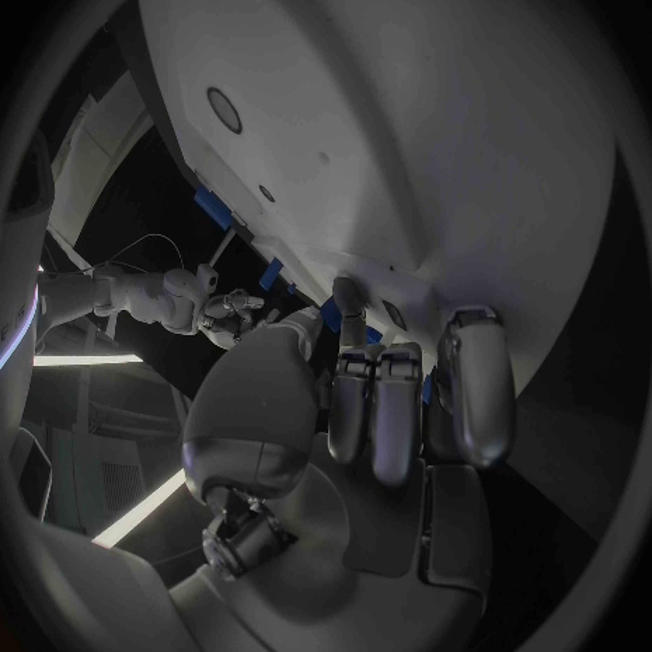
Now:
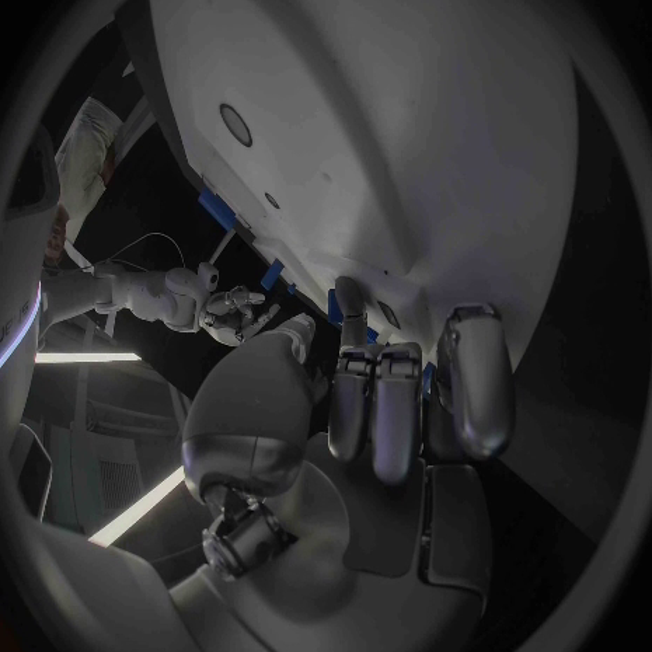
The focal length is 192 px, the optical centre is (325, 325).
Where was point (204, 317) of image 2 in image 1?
[202, 320]
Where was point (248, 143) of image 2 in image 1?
[238, 130]
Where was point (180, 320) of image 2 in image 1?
[178, 322]
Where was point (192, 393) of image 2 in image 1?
[193, 394]
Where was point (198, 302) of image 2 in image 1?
[196, 304]
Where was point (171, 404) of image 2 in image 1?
[173, 406]
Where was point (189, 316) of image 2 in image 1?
[188, 318]
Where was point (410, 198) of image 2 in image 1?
[420, 180]
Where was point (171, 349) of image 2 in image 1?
[172, 351]
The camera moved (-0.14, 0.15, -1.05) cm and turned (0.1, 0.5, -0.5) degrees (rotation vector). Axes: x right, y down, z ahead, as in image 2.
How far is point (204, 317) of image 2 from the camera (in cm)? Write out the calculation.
Same point in image 1: (202, 320)
Lens distortion: too large to triangulate
Estimated depth ≈ 38.2 cm
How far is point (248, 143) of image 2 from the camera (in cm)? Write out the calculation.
Same point in image 1: (238, 130)
Lens distortion: too large to triangulate
Estimated depth ≈ 6.8 cm
